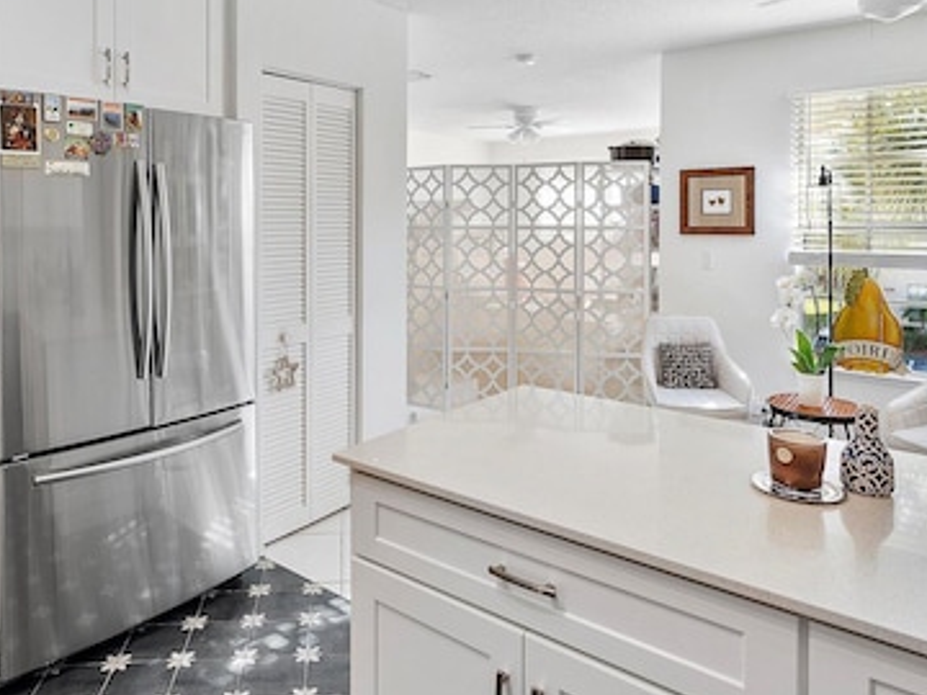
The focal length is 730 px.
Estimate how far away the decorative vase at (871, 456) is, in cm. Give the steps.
Edge pixels: (867, 405), (867, 497)
Real span ≈ 17.1 cm
Span in pixels = 497 − 405 = 92 px
Depth = focal length × real span / span in pixels = 730 × 17.1 / 92 = 135.7 cm
